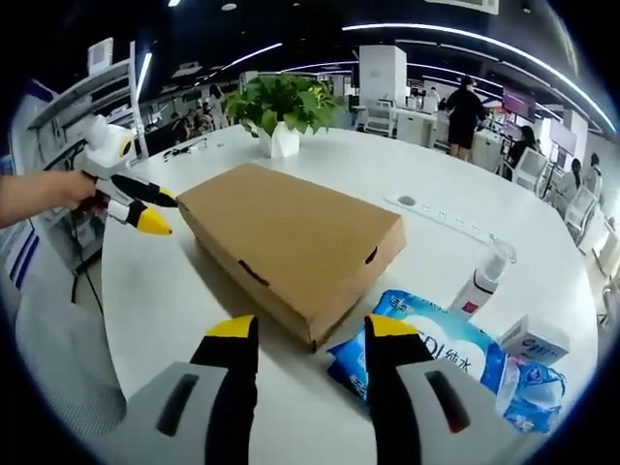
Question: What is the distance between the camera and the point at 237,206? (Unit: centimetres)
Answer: 22.4

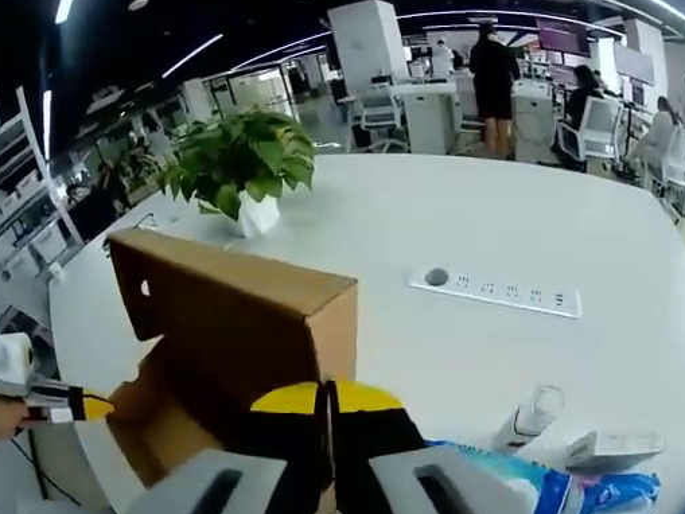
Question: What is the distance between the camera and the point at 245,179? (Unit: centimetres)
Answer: 55.4

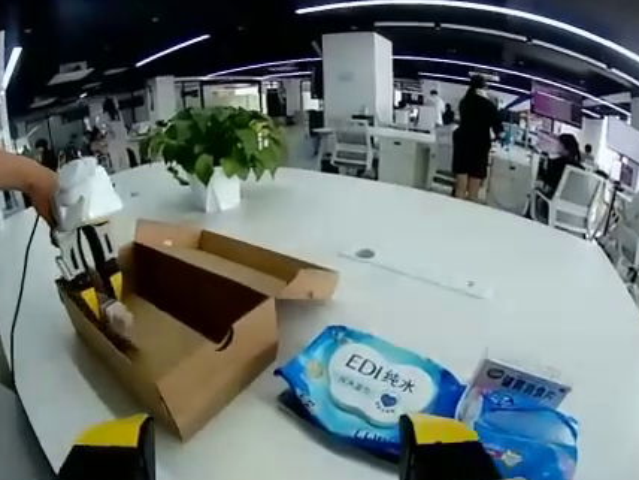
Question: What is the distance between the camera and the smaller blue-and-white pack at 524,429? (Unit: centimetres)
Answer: 19.3

